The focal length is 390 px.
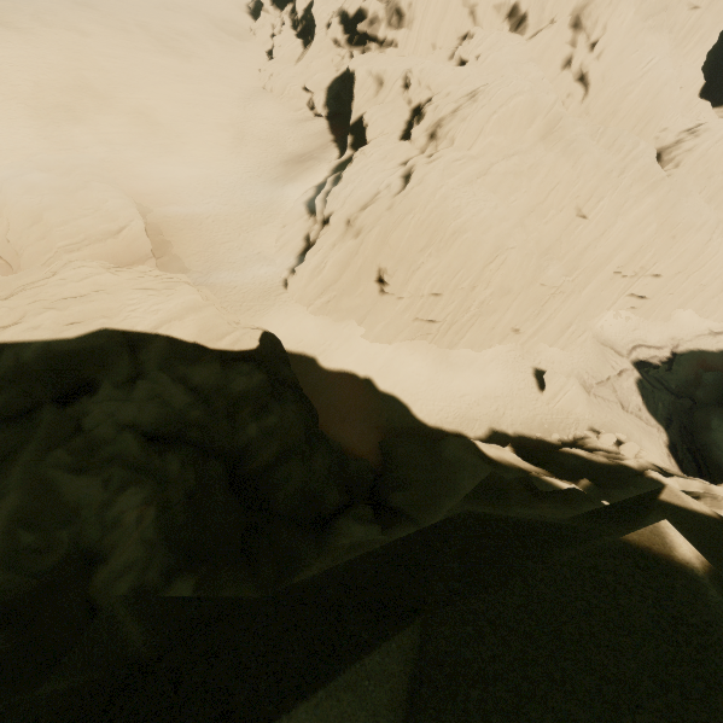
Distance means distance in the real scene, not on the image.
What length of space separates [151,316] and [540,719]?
16.8m

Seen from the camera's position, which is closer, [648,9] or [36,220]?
[36,220]

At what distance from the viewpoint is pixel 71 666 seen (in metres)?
1.38

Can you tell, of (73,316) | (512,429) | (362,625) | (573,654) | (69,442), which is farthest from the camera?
(512,429)

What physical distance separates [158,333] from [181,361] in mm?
1379

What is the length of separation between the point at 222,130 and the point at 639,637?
49.5m

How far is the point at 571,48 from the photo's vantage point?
39.5 meters

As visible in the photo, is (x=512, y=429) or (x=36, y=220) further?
(x=512, y=429)

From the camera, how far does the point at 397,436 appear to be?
93.7 ft

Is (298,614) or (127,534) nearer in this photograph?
(298,614)

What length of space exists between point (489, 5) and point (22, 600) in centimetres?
5465

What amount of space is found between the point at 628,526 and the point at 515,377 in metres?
35.0

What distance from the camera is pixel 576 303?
3721 cm

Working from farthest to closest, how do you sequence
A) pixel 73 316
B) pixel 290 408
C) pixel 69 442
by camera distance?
pixel 290 408
pixel 73 316
pixel 69 442

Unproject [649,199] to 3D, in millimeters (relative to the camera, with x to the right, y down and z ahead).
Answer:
(26048, -14672, 35122)

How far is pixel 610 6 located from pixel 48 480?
183 ft

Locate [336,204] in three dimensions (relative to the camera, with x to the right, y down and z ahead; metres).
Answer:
(-2.13, -12.97, 31.61)

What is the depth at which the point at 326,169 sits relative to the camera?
37760 millimetres

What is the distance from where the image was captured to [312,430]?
18689 millimetres

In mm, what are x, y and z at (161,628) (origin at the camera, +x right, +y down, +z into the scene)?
(-752, 996, 1449)

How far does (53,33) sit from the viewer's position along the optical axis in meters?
36.9

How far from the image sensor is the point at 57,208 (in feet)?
79.2

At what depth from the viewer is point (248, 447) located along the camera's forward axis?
50.9ft
